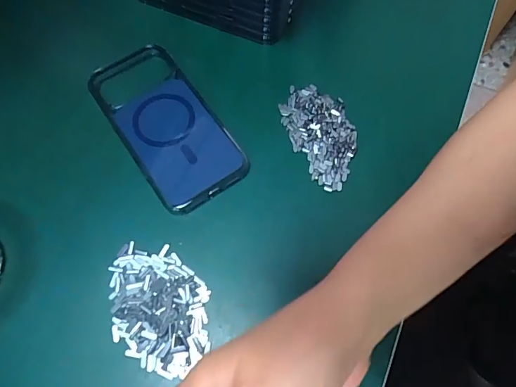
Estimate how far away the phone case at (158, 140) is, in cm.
36.0
